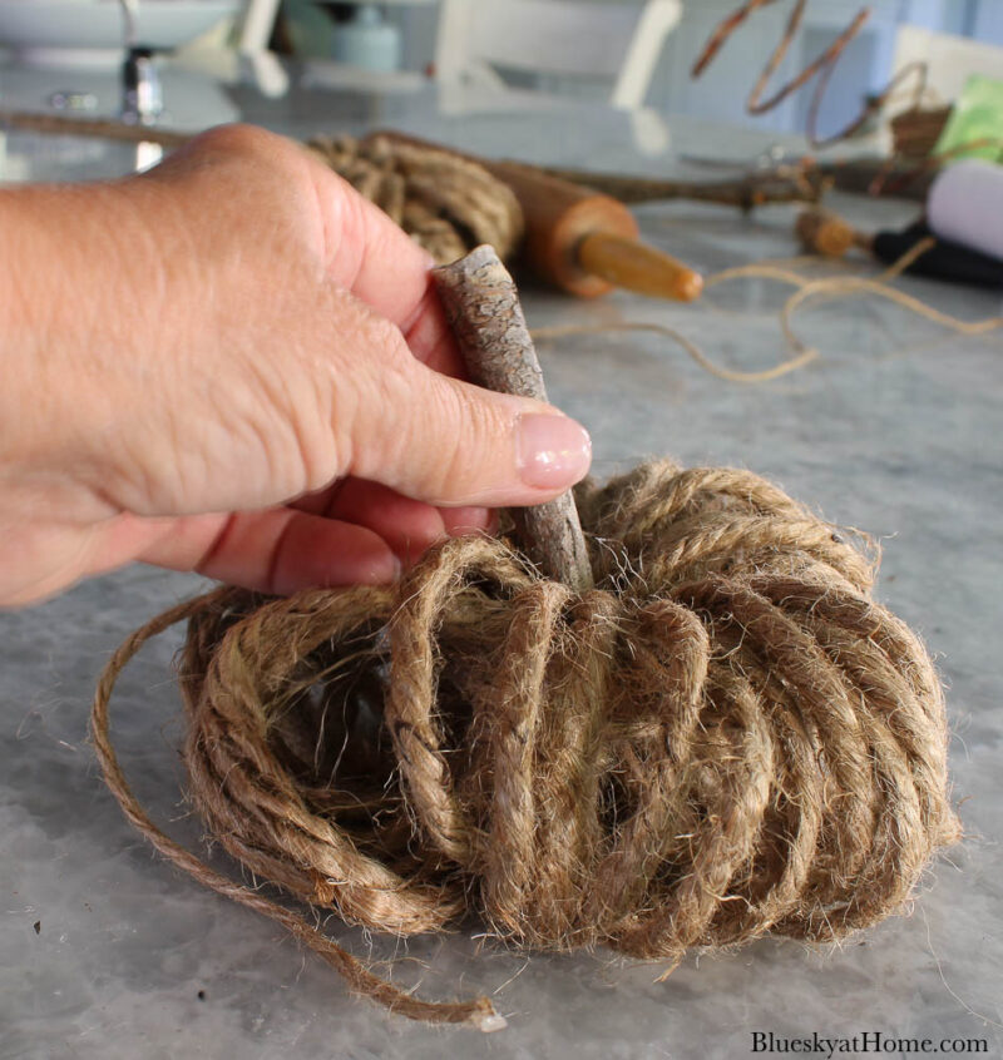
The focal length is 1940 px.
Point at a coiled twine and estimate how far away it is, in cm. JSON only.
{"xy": [571, 737], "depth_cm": 37.1}
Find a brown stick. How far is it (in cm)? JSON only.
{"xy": [518, 375], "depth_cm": 41.0}
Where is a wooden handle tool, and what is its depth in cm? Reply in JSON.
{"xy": [583, 234], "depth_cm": 71.5}
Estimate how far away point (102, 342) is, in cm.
35.8
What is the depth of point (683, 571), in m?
0.40
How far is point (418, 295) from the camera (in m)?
0.42
